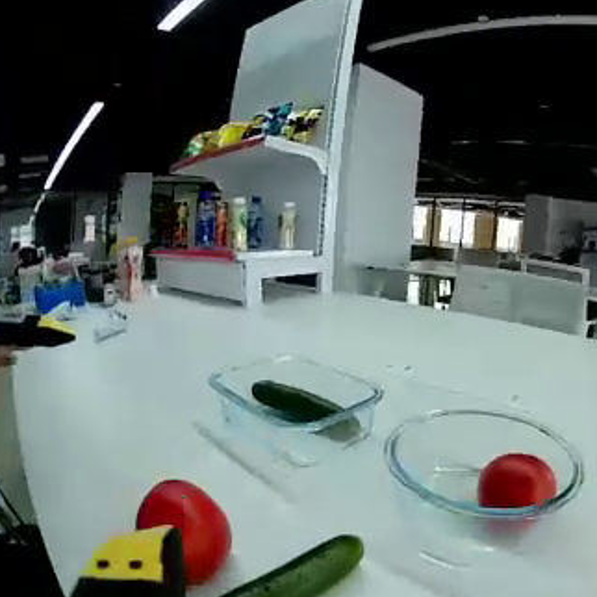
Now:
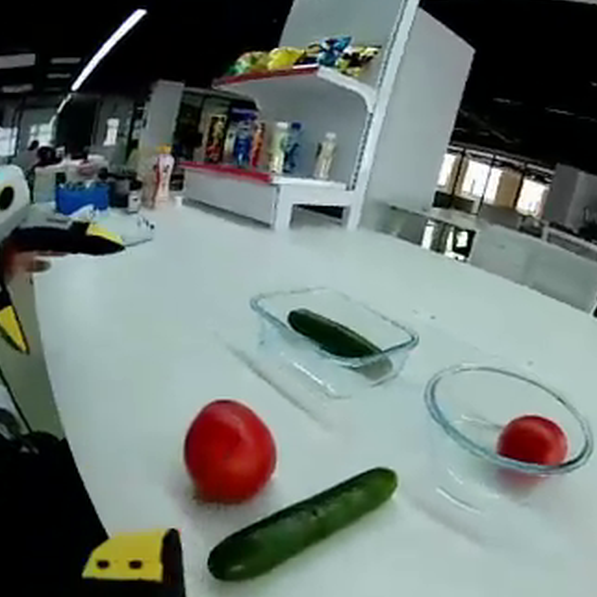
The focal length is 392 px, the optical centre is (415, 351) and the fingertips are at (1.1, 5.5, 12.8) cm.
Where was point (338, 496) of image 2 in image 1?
[293, 570]
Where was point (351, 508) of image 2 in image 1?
[311, 581]
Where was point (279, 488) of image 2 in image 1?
[238, 566]
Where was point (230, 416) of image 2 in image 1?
[179, 495]
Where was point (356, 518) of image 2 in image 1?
[322, 590]
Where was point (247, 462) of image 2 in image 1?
[196, 541]
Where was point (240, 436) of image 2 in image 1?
[181, 515]
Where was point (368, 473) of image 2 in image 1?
[329, 542]
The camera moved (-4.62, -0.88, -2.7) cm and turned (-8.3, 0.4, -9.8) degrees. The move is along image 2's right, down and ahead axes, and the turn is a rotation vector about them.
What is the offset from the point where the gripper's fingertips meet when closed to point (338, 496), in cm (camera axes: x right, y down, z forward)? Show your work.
Same point in image 1: (293, 570)
Lens distortion: too large to triangulate
Depth ≈ 25.8 cm
Right of the camera ≈ -5.4 cm
Down from the camera ≈ 10.2 cm
From the fingertips = (right, down, depth) − fingertips = (-5.4, 10.2, 25.8) − (1.1, 5.5, 12.8) = (-6.5, 4.7, 13.0) cm
Between the fingers? no
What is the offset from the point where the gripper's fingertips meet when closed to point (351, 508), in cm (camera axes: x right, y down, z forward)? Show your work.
Same point in image 1: (311, 581)
Lens distortion: too large to triangulate
Depth ≈ 25.7 cm
Right of the camera ≈ -4.5 cm
Down from the camera ≈ 11.1 cm
From the fingertips = (right, down, depth) − fingertips = (-4.5, 11.1, 25.7) − (1.1, 5.5, 12.8) = (-5.6, 5.6, 12.9) cm
Between the fingers? no
